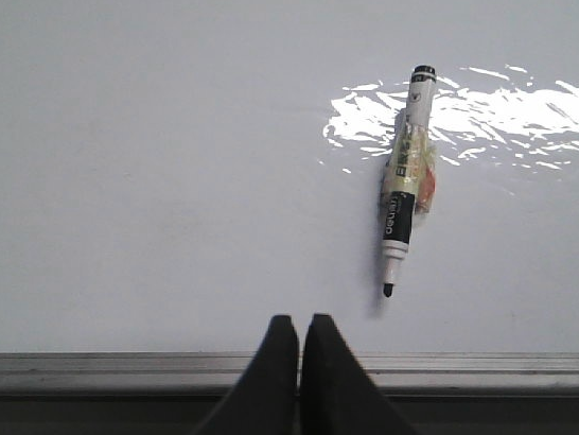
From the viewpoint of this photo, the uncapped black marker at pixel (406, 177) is 0.29m away.
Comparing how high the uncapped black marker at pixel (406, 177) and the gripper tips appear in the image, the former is higher.
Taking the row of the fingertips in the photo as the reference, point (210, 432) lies below it.
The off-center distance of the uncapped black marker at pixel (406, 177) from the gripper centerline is 0.06m right.
